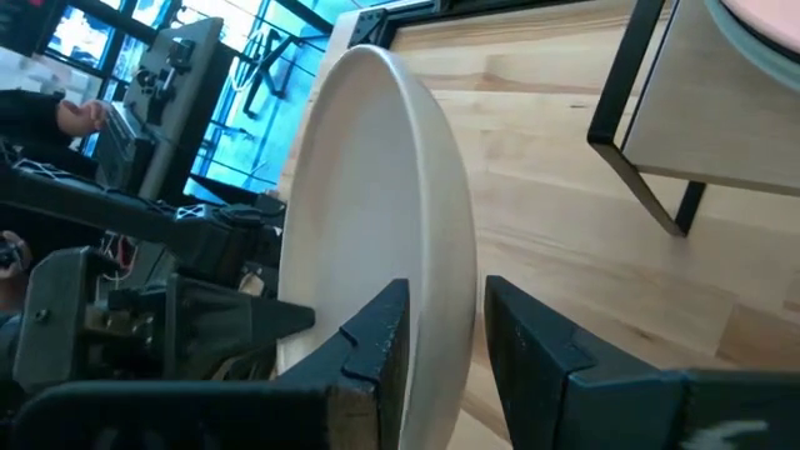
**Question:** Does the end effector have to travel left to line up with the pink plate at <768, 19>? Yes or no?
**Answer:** No

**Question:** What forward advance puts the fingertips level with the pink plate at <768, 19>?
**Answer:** Roughly 4.3 centimetres.

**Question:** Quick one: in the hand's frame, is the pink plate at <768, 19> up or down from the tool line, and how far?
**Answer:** Up: 7.2 centimetres.

